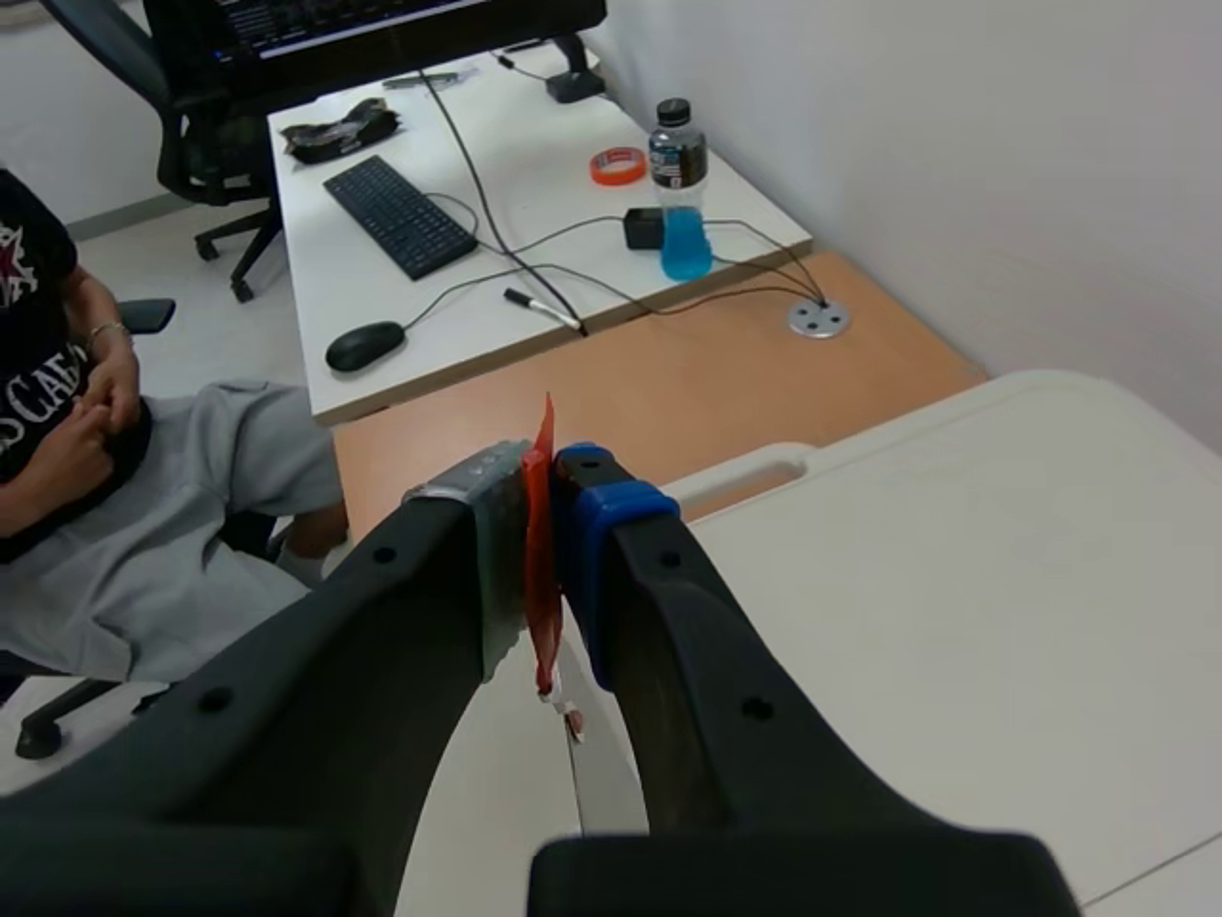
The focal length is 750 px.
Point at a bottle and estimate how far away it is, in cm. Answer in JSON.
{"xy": [676, 144], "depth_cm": 86.2}
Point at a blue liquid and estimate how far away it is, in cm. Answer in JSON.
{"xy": [684, 253], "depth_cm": 99.0}
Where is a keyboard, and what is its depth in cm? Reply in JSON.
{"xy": [413, 230], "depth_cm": 116.3}
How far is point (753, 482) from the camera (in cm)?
50.4
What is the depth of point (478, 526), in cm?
10.4
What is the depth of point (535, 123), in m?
1.40
